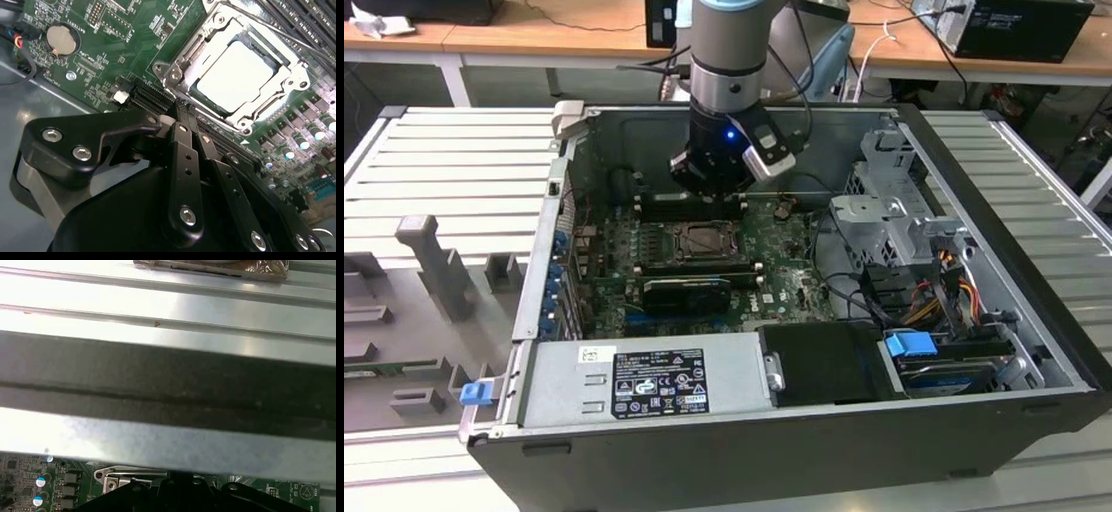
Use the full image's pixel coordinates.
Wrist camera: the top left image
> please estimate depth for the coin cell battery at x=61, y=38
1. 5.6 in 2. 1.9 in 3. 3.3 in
1
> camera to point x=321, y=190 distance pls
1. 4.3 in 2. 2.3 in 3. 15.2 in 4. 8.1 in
4
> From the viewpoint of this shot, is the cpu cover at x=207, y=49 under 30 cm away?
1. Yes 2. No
1
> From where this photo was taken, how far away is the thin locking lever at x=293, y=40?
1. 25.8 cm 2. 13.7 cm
2
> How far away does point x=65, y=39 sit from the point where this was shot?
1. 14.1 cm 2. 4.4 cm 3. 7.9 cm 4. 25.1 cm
1
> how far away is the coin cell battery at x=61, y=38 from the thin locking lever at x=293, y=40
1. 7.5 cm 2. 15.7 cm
2
